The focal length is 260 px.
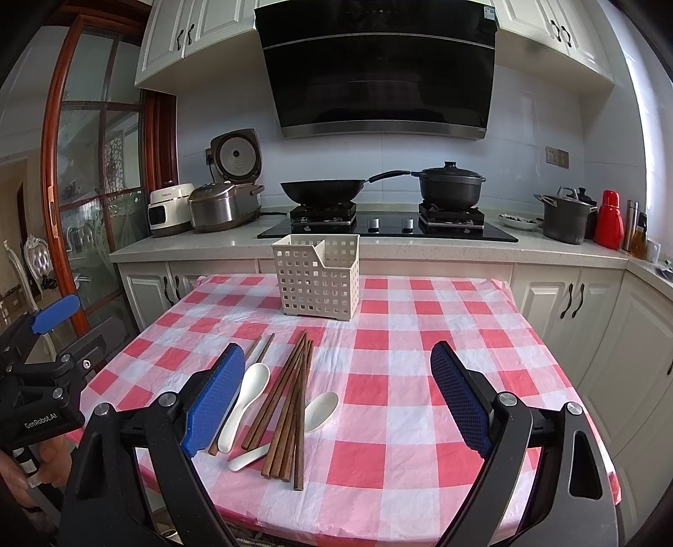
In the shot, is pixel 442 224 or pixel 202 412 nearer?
pixel 202 412

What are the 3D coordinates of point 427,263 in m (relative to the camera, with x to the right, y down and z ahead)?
(0.233, -0.038, 0.646)

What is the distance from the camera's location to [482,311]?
48.0 centimetres

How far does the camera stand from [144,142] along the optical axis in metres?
1.024

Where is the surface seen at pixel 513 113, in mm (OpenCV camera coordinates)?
(875, -819, 875)

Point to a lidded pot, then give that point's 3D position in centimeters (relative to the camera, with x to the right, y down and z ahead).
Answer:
(452, 187), at (36.8, -29.1, 74.2)

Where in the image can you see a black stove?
[387,227]

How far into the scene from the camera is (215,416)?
0.254 feet

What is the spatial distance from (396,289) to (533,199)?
1061 mm

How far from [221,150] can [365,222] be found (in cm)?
79.9

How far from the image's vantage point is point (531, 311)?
0.661m

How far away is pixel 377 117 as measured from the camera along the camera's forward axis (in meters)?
0.920

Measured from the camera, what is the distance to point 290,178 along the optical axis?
119.0 centimetres

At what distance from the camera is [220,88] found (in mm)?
1026

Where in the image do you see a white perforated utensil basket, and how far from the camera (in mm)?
[318, 280], 465 mm

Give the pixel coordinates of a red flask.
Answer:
(609, 219)

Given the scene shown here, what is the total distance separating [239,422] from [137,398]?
0.626ft

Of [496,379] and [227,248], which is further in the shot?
[227,248]

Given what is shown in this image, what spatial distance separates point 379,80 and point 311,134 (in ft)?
1.263

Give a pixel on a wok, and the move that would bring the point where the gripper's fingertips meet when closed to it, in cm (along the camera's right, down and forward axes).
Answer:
(322, 189), offset (-5.2, -32.1, 67.2)

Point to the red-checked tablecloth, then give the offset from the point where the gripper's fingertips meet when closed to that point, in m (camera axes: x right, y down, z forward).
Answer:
(400, 379), offset (0.085, 0.104, 0.207)

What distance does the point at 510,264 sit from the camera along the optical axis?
0.611 m

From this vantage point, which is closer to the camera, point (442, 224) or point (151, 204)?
point (442, 224)
